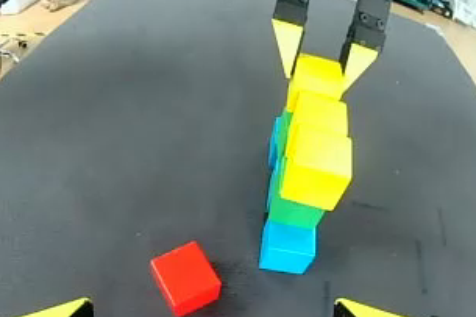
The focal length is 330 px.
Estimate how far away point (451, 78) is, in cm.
41.5
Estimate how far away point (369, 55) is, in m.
0.184
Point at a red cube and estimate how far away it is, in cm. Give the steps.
Pixel: (189, 284)
Edge pixels: (160, 291), (211, 266)
Apparent size = √((211 − 160)² + (291 − 266)²) = 57 px
True size ≈ 3.1 cm
Depth = focal length × true size ÷ apparent size = 330 × 3.1 ÷ 57 = 17.9 cm
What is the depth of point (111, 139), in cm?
27.5
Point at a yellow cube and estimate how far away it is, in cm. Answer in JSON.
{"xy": [317, 161], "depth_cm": 15.6}
